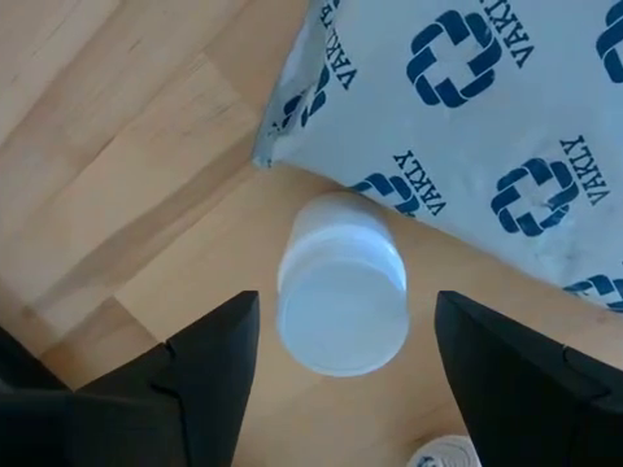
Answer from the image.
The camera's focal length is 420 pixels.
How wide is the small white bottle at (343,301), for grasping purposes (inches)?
About 1.3 inches.
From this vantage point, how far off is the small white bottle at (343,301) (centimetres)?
11.0 centimetres or so.
